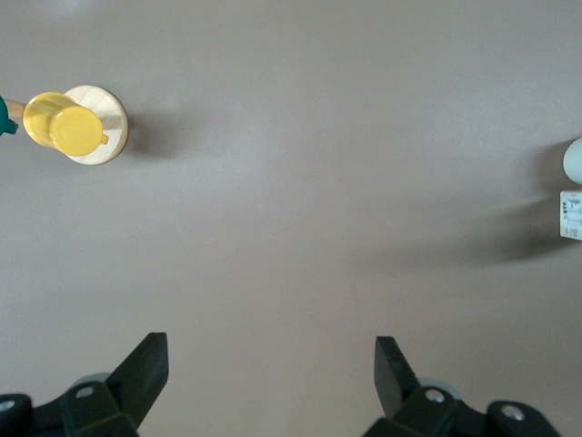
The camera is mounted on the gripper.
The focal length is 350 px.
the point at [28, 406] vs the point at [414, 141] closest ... point at [28, 406]
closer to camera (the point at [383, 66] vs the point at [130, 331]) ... point at [383, 66]
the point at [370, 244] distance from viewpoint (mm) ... 583
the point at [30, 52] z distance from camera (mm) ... 595
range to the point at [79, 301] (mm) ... 643
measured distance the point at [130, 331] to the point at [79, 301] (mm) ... 109
